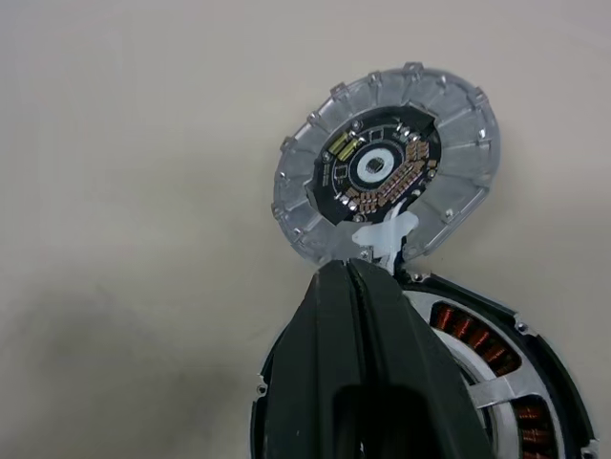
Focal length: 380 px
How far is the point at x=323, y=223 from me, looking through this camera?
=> 136 millimetres
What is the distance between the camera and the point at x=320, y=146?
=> 151 millimetres
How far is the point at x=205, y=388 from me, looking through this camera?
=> 152 millimetres
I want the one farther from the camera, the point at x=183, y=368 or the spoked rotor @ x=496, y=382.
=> the point at x=183, y=368
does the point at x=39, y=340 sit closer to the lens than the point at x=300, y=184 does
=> no
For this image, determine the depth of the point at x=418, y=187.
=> 125 millimetres
